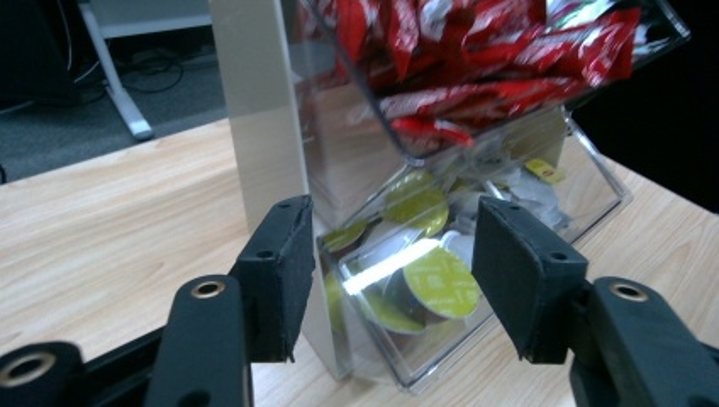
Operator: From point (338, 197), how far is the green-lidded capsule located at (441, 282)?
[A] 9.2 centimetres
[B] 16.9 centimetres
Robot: A
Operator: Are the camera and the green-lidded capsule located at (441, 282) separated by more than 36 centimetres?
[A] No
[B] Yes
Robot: A
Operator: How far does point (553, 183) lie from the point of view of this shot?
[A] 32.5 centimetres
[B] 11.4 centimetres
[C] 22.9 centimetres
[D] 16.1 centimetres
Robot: A
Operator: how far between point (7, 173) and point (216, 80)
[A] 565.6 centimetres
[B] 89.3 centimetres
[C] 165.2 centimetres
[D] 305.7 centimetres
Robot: B
